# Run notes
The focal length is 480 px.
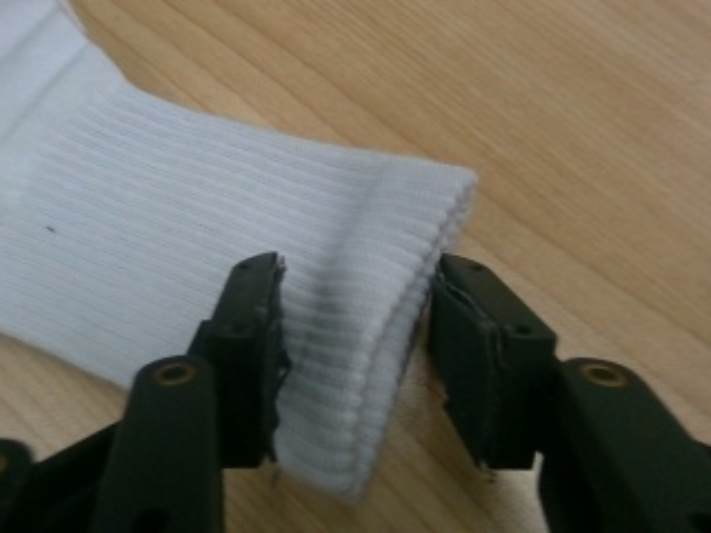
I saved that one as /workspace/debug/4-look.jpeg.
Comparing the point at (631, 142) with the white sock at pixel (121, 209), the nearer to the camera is the white sock at pixel (121, 209).
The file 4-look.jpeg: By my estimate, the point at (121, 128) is 12 centimeters from the camera.
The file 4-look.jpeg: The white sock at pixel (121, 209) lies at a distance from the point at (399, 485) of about 9 centimeters.
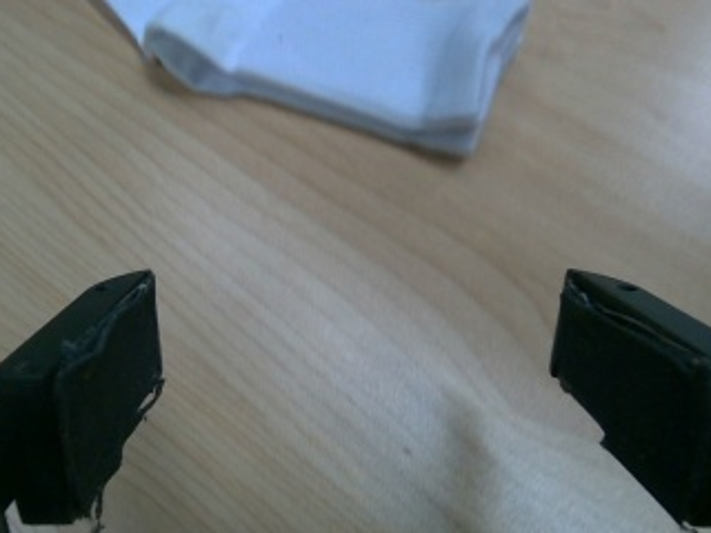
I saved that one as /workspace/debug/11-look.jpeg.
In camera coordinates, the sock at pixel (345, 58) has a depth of 20 centimeters.
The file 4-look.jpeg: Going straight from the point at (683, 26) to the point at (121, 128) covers 16 centimeters.
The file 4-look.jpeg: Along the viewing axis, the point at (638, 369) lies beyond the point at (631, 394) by 4 centimeters.
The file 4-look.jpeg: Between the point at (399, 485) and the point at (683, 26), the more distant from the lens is the point at (683, 26).
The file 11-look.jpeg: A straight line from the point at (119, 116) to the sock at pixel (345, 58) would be 10 centimeters long.
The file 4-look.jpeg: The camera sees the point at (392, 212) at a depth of 10 centimeters.
